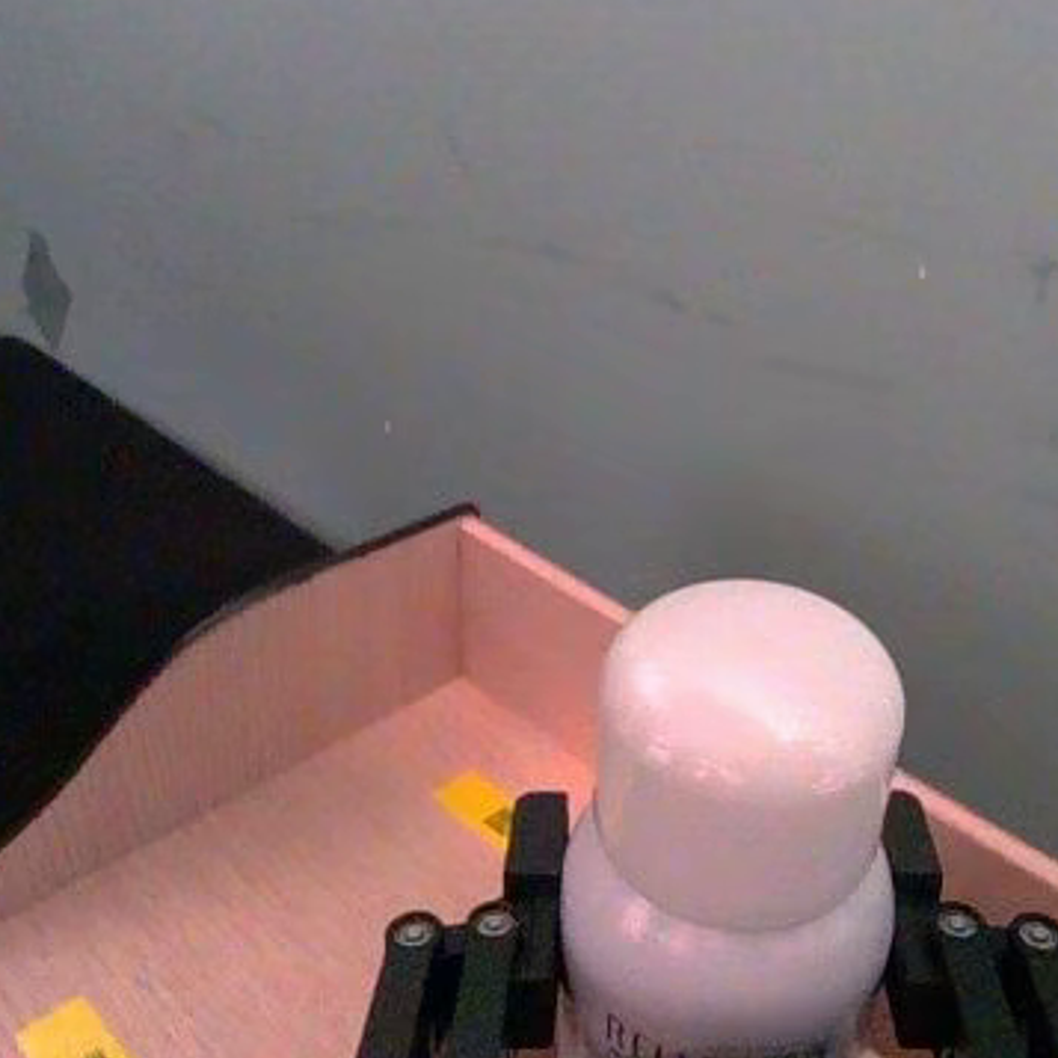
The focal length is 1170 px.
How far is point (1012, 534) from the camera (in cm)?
31.7
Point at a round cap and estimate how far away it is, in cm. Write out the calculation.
Pixel: (751, 706)
Edge pixels: (743, 929), (756, 582)
Apparent span = sqrt((756 - 743)^2 + (929 - 582)^2) = 347 px
Actual span ≈ 3.8 cm
Depth = focal length * actual span / apparent span = 1170 * 3.8 / 347 = 12.8 cm
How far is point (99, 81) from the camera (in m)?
0.577
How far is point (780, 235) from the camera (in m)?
0.335
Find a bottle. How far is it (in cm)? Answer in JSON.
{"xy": [724, 866], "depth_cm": 12.2}
